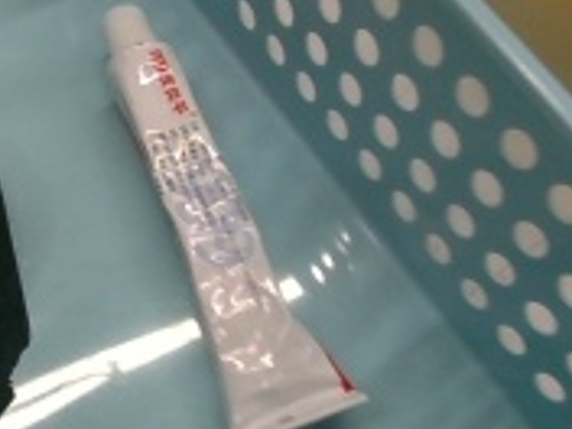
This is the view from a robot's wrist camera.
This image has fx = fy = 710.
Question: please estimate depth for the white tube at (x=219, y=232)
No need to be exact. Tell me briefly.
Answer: That's 182mm.

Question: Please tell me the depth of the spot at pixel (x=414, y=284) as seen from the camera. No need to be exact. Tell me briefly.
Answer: Roughly 199mm from the viewpoint.

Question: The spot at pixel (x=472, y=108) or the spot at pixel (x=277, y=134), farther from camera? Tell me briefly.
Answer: the spot at pixel (x=277, y=134)

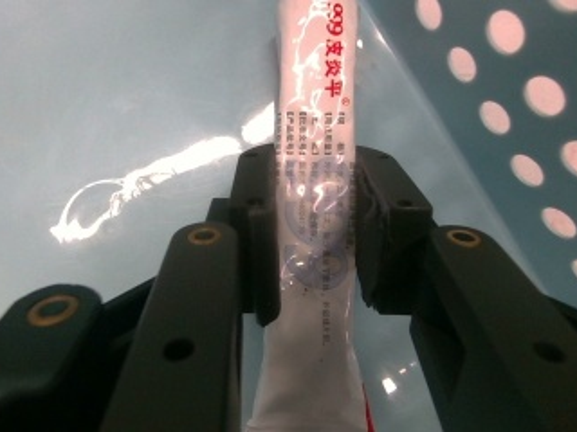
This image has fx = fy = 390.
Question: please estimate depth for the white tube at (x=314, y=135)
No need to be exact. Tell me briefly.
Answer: That's 90mm.

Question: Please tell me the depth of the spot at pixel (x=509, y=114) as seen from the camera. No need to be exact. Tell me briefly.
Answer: Roughly 88mm from the viewpoint.

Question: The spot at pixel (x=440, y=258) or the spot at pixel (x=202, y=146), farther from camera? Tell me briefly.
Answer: the spot at pixel (x=202, y=146)

